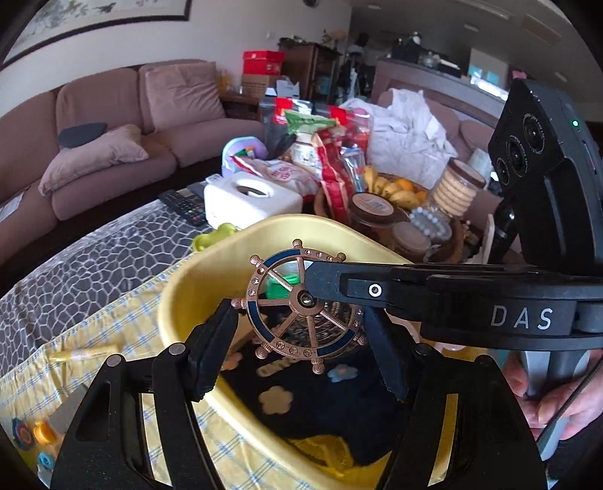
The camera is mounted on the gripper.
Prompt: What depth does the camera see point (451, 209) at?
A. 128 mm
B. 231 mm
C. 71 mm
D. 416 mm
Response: D

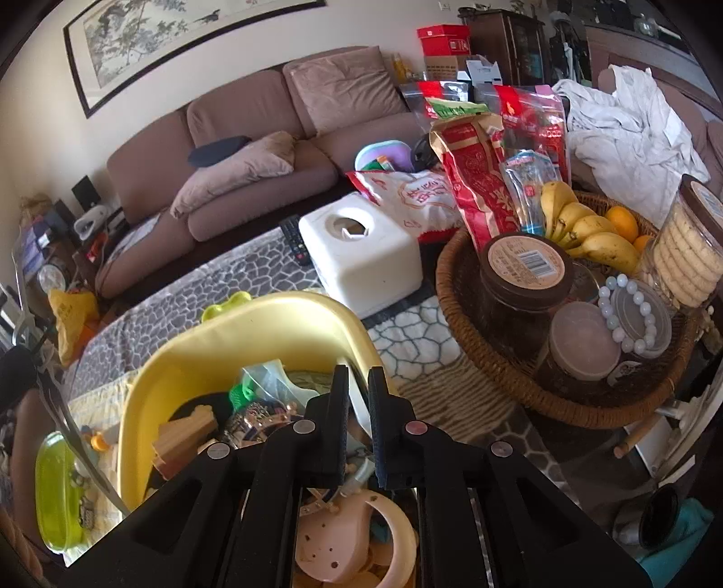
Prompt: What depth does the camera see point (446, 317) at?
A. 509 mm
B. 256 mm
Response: B

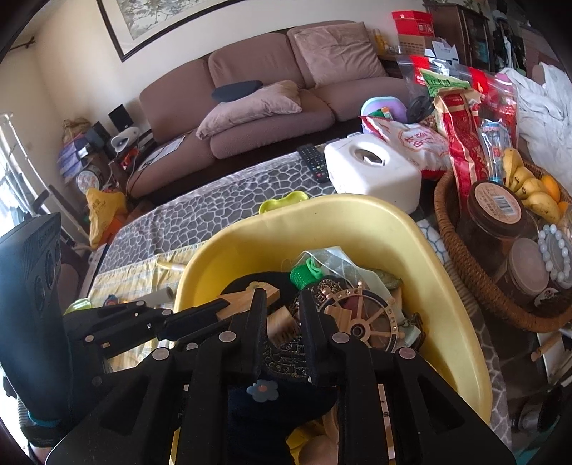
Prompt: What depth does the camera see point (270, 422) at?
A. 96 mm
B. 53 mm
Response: A

